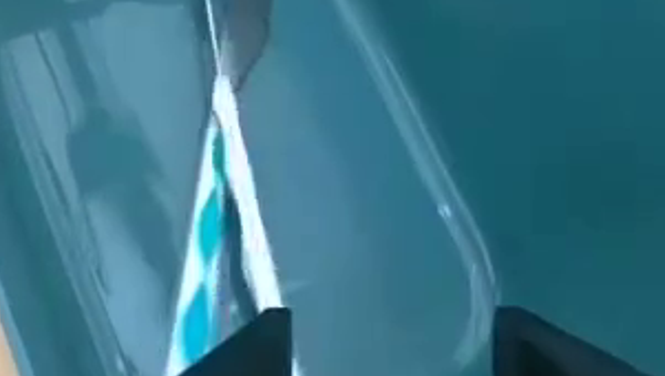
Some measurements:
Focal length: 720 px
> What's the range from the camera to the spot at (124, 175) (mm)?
242 millimetres from the camera.
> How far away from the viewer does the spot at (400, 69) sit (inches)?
It's about 11.3 inches away.
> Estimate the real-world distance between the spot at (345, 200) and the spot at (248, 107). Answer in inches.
Somewhere around 1.9 inches.
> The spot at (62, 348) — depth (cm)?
It's roughly 20.2 centimetres from the lens.
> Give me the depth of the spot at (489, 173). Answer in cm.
Maybe 26.5 centimetres.
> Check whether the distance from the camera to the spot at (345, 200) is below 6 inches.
nope
